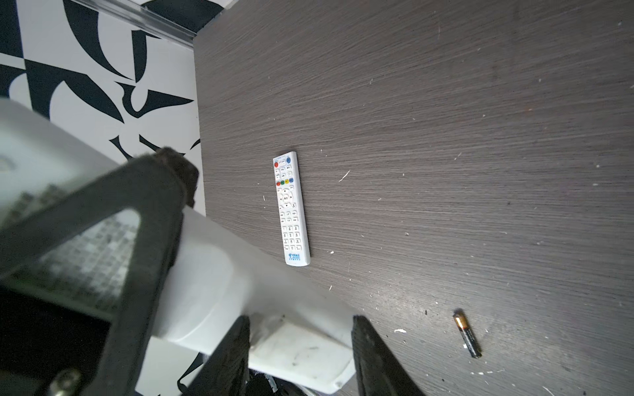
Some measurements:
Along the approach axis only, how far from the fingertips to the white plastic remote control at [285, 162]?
about 0.311 meters
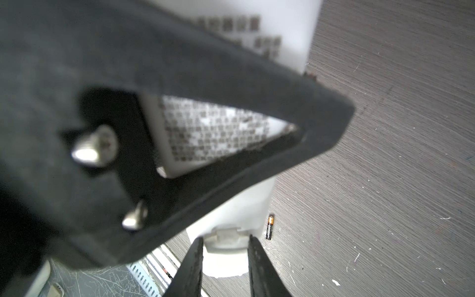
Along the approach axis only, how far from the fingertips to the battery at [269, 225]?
about 0.169 meters
